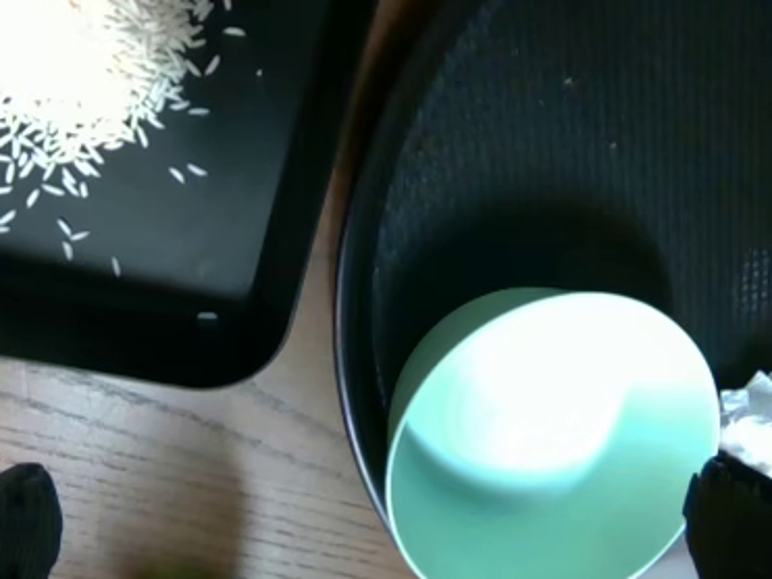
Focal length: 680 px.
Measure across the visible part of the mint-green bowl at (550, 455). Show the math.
Physical size ≈ 11.4 cm
Edges: (390, 454), (712, 454)
Apparent size = 712 − 390 = 322 px
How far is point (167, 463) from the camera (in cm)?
25.4
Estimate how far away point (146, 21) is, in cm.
20.6
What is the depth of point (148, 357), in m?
0.21
